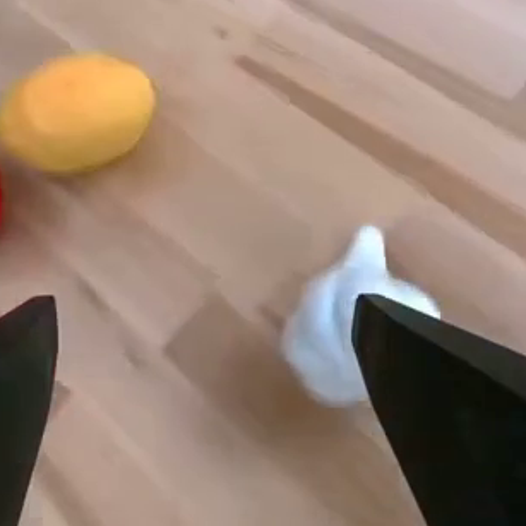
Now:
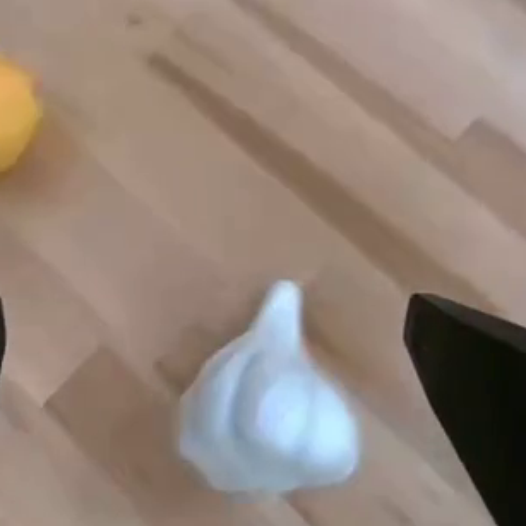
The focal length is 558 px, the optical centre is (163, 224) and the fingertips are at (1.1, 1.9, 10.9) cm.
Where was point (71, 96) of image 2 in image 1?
[173, 94]
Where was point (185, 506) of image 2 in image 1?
[292, 428]
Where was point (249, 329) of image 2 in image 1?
[339, 266]
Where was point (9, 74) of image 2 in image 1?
[133, 69]
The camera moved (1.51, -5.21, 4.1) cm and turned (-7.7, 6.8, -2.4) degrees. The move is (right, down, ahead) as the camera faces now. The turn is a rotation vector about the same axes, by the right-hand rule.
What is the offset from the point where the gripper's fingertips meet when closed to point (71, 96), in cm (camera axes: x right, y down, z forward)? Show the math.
Same point in image 1: (173, 94)
Lens distortion: small
Without the rotation = (173, 94) rotated by (7.7, -6.8, 2.4) degrees = (113, 10)
Disparity in y = 10 − 96 = -86 px
Pixels from centre = 10 − 224 = -214 px
Depth = (focal length × move down − pixels from centre × move ahead) ÷ disparity = (558 × (-5.21) − (-214) × 4.1) ÷ (-86) = (-2907.18 − (-877.4)) ÷ (-86) = -2029.78 ÷ (-86) = 23.6 cm
Right of the camera = (x − centre x) × depth ÷ focal length = (71 − 163) × 23.6 ÷ 558 = -3.9 cm
Down from the camera = (y − centre y) × depth ÷ focal length = (96 − 224) × 23.6 ÷ 558 = -5.4 cm
From the fingertips = (right, down, depth) − fingertips = (-3.9, -5.4, 23.6) − (1.1, 1.9, 10.9) = (-5.0, -7.3, 12.7) cm
Would the fingertips close on that exact spot? no
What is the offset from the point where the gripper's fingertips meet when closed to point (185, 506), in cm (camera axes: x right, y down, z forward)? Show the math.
Same point in image 1: (292, 428)
Lens distortion: small
Without the rotation = (292, 428) rotated by (7.7, -6.8, 2.4) degrees = (214, 347)
Disparity in y = 347 − 506 = -159 px
Pixels from centre = 347 − 224 = 123 px
Depth = (focal length × move down − pixels from centre × move ahead) ÷ disparity = (558 × (-5.21) − 123 × 4.1) ÷ (-159) = (-2907.18 − 504.3) ÷ (-159) = -3411.48 ÷ (-159) = 21.5 cm
Right of the camera = (x − centre x) × depth ÷ focal length = (185 − 163) × 21.5 ÷ 558 = 0.8 cm
Down from the camera = (y − centre y) × depth ÷ focal length = (506 − 224) × 21.5 ÷ 558 = 10.9 cm
From the fingertips = (right, down, depth) − fingertips = (0.8, 10.9, 21.5) − (1.1, 1.9, 10.9) = (-0.3, 9.0, 10.6) cm
Would the fingertips close on that exact spot? no
